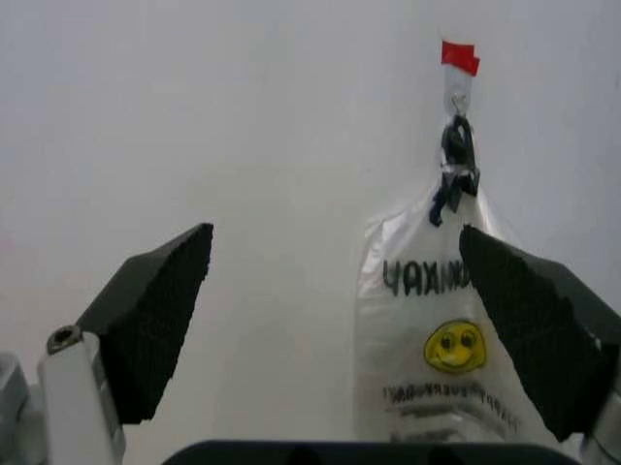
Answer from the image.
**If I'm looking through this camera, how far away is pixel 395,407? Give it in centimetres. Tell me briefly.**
It's roughly 48.1 cm from the lens.

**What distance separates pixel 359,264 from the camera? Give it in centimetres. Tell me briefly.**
I'd say 46.8 cm.

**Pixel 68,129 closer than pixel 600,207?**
yep

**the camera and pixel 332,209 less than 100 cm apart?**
yep

